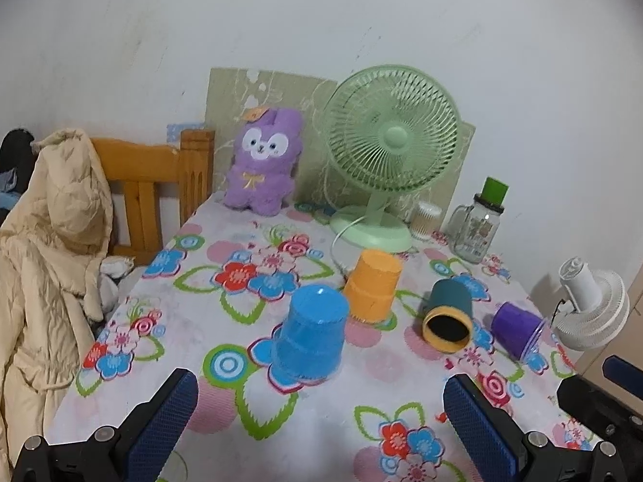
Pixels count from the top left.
(1) If the aim is to nudge the purple cup at (517, 329) so it ends up nearer the purple plush toy, should the gripper contact the purple cup at (517, 329) on its right or left side from the camera's perspective?
Solution: right
(2) Swiping on a touchscreen showing this image from the orange cup at (370, 290) straight over to the purple plush toy, would the swipe go right or left?
Solution: left
(3) To centre the purple cup at (517, 329) in the photo, should the purple cup at (517, 329) be slid left or right, as seen from the camera?
Solution: left
(4) Would a student be correct in claiming the camera is closer to the purple plush toy than to the purple cup at (517, 329)?
Solution: no
(5) Reading the image from its top edge downward, does the purple plush toy come before the orange cup at (370, 290)?
Solution: yes
(6) If a photographer sorted just the purple plush toy and the purple cup at (517, 329) into near and far layers, would the purple cup at (517, 329) go in the foreground or the background?
Solution: the foreground
